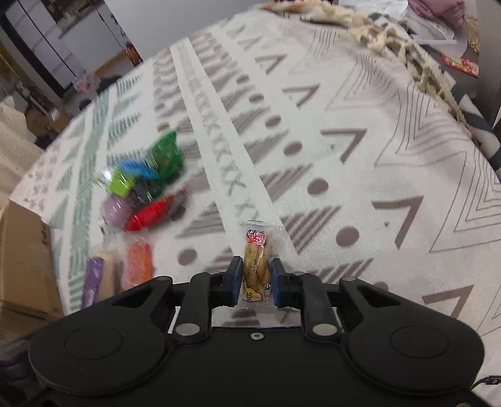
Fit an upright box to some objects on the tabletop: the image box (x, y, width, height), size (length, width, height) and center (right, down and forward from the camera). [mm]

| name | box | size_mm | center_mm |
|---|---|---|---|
| red wrapped candy | [123, 189, 64, 42] | [68, 19, 21] | [-90, 10, 209] |

